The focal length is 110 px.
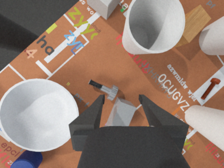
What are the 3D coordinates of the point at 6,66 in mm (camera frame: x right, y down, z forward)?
(-184, -30, 188)

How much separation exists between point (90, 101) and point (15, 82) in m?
0.138

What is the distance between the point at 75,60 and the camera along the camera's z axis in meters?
0.199

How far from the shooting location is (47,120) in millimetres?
201

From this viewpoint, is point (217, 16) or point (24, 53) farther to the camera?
point (217, 16)

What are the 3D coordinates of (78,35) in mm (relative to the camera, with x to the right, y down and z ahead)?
(-61, -88, 195)

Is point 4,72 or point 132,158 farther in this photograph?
point 4,72

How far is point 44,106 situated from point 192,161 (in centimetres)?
34.8

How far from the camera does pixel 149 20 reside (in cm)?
17.6

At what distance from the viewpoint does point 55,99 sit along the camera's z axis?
19.9 centimetres

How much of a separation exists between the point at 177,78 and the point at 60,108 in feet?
0.790

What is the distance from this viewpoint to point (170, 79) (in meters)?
0.224

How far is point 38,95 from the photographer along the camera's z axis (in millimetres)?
194

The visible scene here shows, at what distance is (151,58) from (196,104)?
14.5 cm

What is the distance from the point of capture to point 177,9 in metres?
0.135

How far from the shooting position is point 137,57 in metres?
0.211

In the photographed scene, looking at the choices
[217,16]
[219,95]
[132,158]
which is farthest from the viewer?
[219,95]

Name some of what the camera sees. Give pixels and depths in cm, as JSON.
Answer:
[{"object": "block", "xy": [121, 113], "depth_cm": 18.0}, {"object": "bolt", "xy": [106, 89], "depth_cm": 19.1}, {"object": "cup", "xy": [153, 26], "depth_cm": 18.1}, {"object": "bowl", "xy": [37, 115], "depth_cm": 19.8}, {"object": "cylinder", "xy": [28, 160], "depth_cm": 18.3}]
